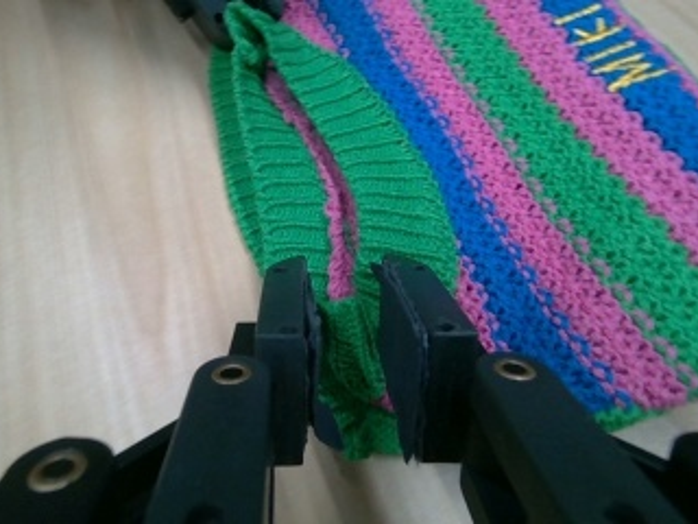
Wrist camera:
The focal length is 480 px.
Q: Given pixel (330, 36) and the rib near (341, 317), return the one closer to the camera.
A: That would be the rib near (341, 317).
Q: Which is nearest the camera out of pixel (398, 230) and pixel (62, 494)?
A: The nearer one is pixel (62, 494).
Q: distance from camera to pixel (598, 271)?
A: Maybe 10.7 centimetres.
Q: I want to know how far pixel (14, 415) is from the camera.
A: Maybe 10.6 centimetres.
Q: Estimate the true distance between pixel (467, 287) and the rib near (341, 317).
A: Looks like 3.0 centimetres.
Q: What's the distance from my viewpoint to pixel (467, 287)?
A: About 10.7 centimetres from the camera.
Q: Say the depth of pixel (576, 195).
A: About 11.9 centimetres.
